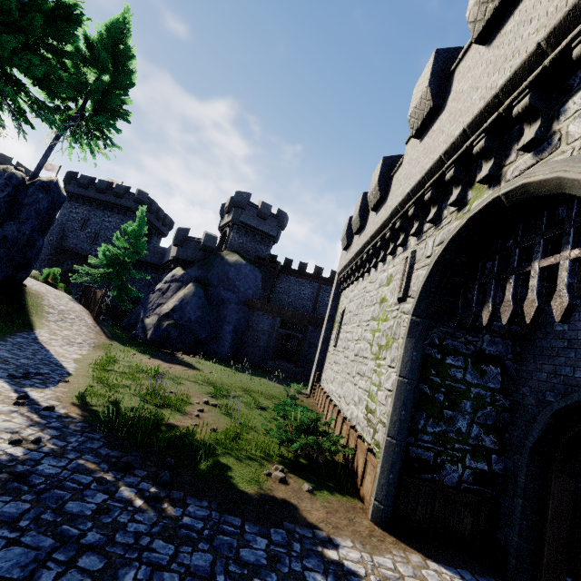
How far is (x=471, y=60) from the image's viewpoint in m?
6.74

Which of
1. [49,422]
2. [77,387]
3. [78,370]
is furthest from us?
[78,370]

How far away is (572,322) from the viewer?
19.4ft

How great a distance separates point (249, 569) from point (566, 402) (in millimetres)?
6122

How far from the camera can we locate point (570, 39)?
385 centimetres

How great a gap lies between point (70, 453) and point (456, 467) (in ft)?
27.0

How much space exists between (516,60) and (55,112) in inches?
717

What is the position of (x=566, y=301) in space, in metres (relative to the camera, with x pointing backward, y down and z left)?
(-4.05, 0.16, -3.85)

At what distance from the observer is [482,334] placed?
6.99 metres

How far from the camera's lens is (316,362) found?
19109 millimetres

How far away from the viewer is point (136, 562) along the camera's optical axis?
150 inches

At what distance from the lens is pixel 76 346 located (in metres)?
15.0

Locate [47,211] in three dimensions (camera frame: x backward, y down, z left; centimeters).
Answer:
(-1703, -466, 1424)

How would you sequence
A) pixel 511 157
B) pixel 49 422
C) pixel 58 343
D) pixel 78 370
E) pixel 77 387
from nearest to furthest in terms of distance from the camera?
pixel 511 157 < pixel 49 422 < pixel 77 387 < pixel 78 370 < pixel 58 343

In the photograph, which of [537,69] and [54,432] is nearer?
[537,69]

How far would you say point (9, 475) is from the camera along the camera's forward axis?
15.7ft

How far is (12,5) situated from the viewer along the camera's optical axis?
1123 cm

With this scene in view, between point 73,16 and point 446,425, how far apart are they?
2173cm

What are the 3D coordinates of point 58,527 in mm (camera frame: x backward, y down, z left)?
(-4023, 3288, 3212)

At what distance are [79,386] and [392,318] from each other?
413 inches

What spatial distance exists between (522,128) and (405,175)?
15.7 ft

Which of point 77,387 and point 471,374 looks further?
point 77,387

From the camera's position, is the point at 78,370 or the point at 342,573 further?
the point at 78,370
